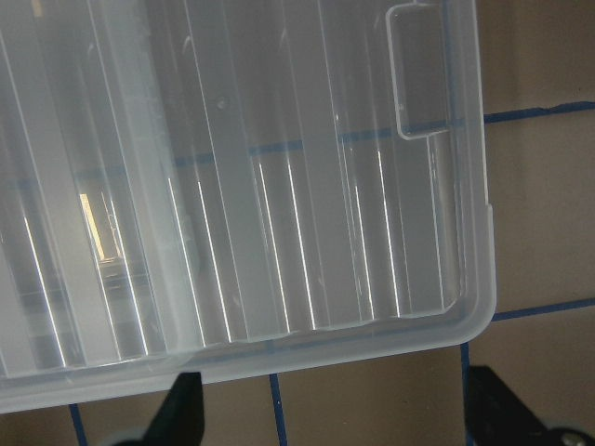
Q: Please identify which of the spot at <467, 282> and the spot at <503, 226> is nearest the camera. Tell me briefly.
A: The spot at <467, 282> is closest.
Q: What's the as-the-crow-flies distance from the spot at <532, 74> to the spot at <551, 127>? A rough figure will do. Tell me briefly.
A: About 0.06 metres.
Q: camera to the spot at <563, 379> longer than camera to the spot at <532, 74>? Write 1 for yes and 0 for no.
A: 1
